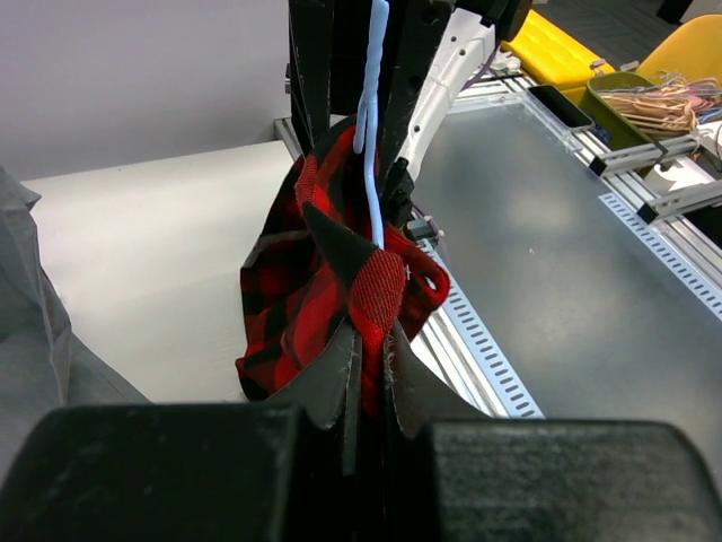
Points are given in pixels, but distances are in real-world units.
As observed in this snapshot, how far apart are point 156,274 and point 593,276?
1.984 ft

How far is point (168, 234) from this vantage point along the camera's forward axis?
59.1 cm

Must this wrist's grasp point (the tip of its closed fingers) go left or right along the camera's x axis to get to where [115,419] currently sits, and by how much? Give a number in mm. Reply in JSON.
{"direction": "left", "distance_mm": 21}

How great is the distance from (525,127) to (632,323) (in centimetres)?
44.7

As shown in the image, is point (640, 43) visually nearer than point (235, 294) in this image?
No

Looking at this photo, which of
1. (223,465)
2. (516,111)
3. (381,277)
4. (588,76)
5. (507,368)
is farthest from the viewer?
(588,76)

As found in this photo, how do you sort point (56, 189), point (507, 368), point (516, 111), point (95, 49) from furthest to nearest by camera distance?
point (516, 111) > point (56, 189) > point (95, 49) > point (507, 368)

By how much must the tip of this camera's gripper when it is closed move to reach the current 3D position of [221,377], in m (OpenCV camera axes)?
(-0.160, 0.097, 0.331)

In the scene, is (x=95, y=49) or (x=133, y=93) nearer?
(x=95, y=49)

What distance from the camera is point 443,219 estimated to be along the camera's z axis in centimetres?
67.6

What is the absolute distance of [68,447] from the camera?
0.109 ft

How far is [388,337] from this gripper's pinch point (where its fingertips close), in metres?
0.028

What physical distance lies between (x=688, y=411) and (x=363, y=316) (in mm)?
584

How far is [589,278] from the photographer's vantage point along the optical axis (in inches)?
25.22

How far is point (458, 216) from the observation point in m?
0.683

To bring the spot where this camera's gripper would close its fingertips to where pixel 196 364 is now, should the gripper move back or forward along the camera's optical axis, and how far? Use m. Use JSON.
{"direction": "forward", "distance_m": 0.337}

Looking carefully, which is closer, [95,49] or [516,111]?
[95,49]

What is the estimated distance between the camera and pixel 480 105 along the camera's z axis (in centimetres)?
88.8

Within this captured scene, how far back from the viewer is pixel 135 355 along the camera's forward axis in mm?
483

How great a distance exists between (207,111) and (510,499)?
0.775 m

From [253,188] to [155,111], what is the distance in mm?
192

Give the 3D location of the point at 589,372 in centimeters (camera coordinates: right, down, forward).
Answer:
(27.6, 12.4, 54.3)

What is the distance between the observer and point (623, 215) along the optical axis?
0.739 m

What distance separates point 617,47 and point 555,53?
1.861 m

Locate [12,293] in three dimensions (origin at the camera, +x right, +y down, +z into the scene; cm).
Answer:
(-33.2, 2.0, 40.8)

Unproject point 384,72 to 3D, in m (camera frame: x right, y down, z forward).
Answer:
(0.009, -0.100, 0.220)

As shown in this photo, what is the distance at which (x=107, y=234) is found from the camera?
1.897 feet
